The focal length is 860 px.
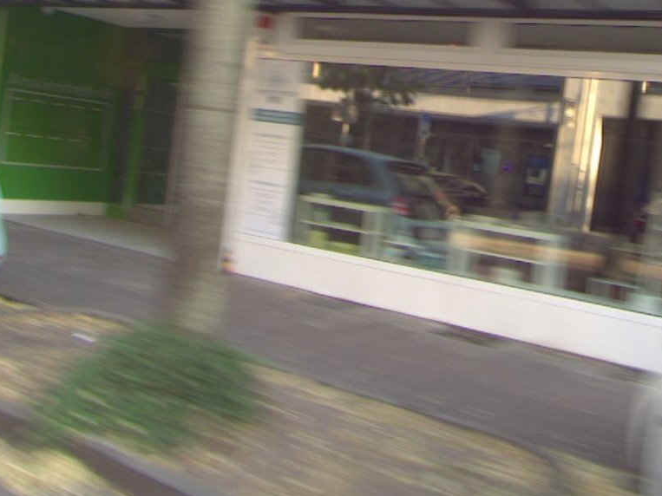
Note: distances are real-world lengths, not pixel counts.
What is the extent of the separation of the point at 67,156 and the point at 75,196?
1.86 ft

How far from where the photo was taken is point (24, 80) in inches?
454

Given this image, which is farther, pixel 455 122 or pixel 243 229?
pixel 455 122

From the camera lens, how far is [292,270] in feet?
27.5

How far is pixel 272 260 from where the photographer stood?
8521mm

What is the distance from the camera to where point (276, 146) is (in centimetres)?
851

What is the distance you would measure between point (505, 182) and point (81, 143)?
19.9ft

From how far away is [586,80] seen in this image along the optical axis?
6.50 m

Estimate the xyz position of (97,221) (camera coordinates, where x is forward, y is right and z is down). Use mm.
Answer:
(12249, -3153, -365)

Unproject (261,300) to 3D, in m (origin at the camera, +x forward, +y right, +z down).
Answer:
(7.65, -0.58, 0.43)

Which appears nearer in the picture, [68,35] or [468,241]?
[468,241]

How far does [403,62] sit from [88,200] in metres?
6.50

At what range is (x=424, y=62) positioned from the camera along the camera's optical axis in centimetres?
736

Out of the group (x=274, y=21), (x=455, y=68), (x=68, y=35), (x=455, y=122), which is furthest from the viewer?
(x=455, y=122)

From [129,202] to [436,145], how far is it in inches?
210

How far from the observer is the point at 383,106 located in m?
13.5

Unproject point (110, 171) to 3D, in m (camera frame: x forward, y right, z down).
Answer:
(12.76, -3.12, -1.08)

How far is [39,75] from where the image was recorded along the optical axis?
38.2ft

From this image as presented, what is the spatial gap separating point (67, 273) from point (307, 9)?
10.5ft

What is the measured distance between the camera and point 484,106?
641 inches

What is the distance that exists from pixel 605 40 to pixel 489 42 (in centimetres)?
153

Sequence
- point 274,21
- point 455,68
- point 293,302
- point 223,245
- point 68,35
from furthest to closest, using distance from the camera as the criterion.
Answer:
1. point 68,35
2. point 274,21
3. point 293,302
4. point 455,68
5. point 223,245

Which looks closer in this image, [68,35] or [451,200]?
[68,35]
